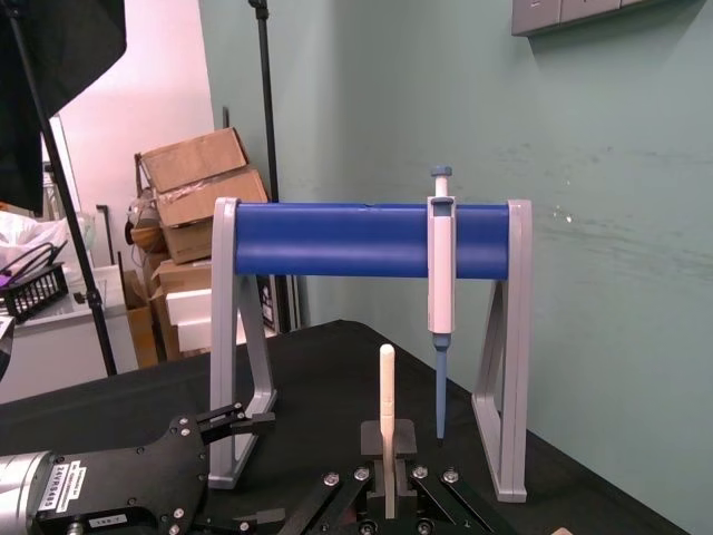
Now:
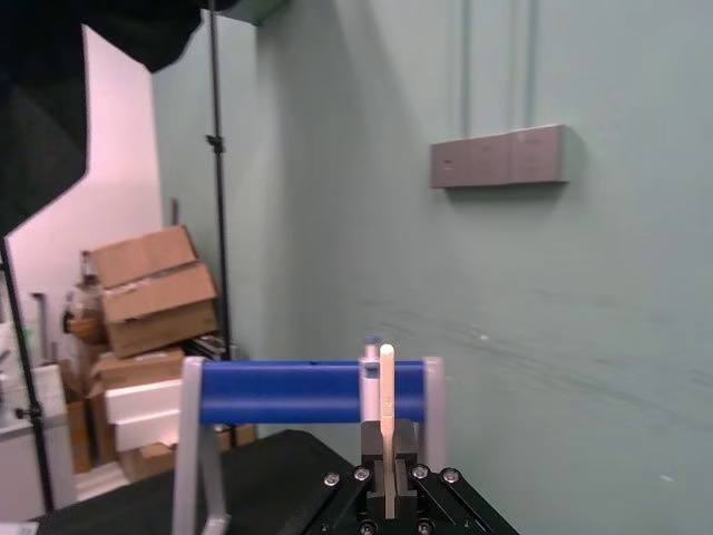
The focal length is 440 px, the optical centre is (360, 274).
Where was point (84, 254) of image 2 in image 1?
[136, 158]
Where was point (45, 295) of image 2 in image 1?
[108, 208]
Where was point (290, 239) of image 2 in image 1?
[344, 131]
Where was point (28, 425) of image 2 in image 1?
[89, 311]
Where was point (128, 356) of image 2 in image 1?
[185, 261]
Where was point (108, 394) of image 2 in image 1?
[168, 296]
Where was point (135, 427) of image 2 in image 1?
[194, 329]
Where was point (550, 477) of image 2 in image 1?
[641, 378]
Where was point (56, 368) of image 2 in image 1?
[116, 268]
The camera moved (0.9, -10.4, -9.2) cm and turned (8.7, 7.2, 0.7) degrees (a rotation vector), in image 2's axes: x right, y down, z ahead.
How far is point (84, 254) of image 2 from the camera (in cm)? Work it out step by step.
Match in image 1: (136, 158)
Lens distortion: small
With the camera's turn undone = (136, 158) rotated by (-8.7, -7.2, -0.7) degrees = (68, 224)
Shift in y = 224 - 254 = -30 px
Pixels from centre = 224 - 274 = -50 px
Depth = (focal length × move down - pixels from centre × move ahead) / shift = (440 × (-10.4) - (-50) × (-9.2)) / (-30) = (-4576 - 460) / (-30) = -5036 / (-30) = 167.9 cm
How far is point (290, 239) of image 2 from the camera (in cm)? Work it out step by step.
Match in image 1: (344, 131)
Lens distortion: small
With the camera's turn undone = (344, 131) rotated by (-8.7, -7.2, -0.7) degrees = (288, 201)
Shift in y = 201 - 239 = -38 px
Pixels from centre = 201 - 274 = -73 px
Depth = (focal length × move down - pixels from centre × move ahead) / shift = (440 × (-10.4) - (-73) × (-9.2)) / (-38) = (-4576 - 671.6) / (-38) = -5247.6 / (-38) = 138.1 cm
